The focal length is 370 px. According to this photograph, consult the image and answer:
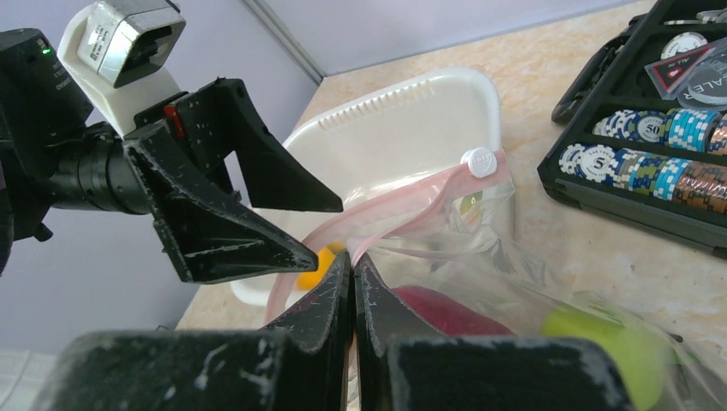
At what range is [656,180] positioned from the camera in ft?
1.032

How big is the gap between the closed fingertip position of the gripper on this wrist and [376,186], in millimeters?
487

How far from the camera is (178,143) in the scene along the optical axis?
0.222 m

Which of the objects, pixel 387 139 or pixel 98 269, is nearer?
pixel 387 139

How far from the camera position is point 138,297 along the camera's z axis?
752 mm

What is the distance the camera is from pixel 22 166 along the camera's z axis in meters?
0.232

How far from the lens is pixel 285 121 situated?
0.968 m

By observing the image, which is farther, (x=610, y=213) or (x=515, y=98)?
(x=515, y=98)

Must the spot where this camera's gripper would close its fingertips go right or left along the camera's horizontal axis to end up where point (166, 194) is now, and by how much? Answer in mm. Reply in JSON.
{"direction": "left", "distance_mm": 104}

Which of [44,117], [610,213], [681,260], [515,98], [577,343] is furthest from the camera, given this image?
[515,98]

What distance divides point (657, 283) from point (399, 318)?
14.11 inches

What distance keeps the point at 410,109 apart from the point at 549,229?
0.756 feet

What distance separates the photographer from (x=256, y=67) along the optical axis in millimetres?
899

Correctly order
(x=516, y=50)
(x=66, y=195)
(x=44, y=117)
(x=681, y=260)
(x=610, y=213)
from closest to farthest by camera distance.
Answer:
1. (x=44, y=117)
2. (x=66, y=195)
3. (x=681, y=260)
4. (x=610, y=213)
5. (x=516, y=50)

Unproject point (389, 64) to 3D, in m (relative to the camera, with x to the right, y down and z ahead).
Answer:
(0.057, -0.318, 0.820)

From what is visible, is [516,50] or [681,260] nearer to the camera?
[681,260]

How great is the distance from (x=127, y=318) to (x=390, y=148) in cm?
63.0

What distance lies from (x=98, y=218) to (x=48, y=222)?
0.238ft

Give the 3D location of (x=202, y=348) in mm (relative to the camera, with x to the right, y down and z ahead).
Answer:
(-14, 12, 32)

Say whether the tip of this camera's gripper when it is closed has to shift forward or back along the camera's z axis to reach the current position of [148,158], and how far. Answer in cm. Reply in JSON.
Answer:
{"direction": "forward", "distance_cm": 3.5}

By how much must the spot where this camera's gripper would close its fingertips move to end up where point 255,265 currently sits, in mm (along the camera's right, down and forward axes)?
(-62, 15, 77)

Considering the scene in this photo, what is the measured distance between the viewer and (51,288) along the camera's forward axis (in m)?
0.651

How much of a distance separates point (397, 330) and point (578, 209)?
402mm

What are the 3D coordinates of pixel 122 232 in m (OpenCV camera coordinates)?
(-0.475, 0.048, 0.723)

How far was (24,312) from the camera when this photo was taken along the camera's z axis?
0.628 m

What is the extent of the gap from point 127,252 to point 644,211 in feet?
2.728

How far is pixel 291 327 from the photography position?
0.076 meters
